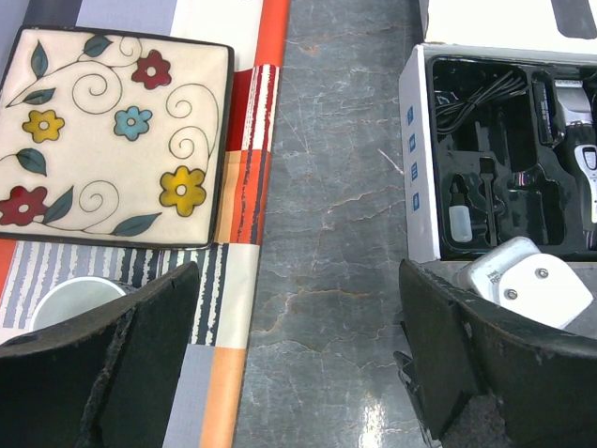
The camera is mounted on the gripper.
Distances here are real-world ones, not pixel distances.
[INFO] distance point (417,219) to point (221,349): 21 centimetres
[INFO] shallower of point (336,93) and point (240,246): Point (240,246)
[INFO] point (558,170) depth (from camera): 34 centimetres
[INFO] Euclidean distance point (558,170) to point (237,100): 32 centimetres
